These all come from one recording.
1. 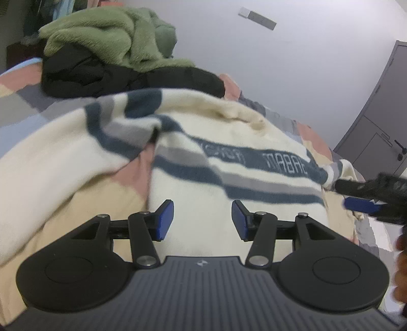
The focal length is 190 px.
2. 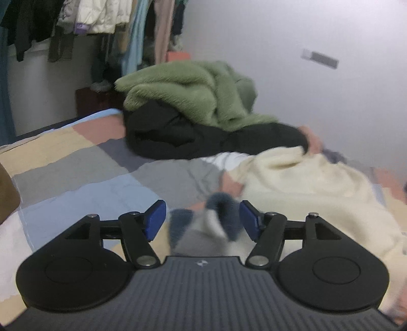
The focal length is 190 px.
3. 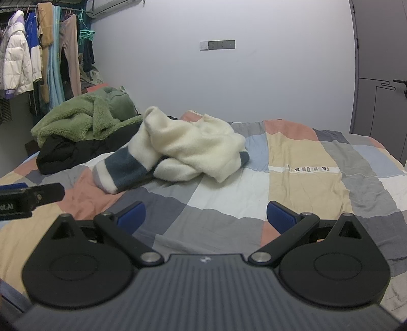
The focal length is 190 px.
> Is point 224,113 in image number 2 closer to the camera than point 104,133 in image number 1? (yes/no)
No
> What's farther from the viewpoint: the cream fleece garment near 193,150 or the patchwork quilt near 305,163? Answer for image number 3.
patchwork quilt
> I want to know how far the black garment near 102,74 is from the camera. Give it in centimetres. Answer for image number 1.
41.4
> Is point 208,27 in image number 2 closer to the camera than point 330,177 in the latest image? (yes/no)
No
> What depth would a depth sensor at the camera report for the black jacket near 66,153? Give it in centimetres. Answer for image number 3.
56.0
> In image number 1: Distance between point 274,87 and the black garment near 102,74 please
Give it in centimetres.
159.3
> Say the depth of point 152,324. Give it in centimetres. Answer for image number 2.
3.4
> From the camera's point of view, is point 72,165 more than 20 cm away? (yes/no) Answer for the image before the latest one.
Yes
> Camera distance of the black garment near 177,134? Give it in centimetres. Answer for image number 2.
49.9
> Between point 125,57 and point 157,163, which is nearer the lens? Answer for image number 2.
point 157,163
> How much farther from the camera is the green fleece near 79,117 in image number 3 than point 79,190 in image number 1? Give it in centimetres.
44.4
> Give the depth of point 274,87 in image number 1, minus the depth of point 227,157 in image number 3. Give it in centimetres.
118.5
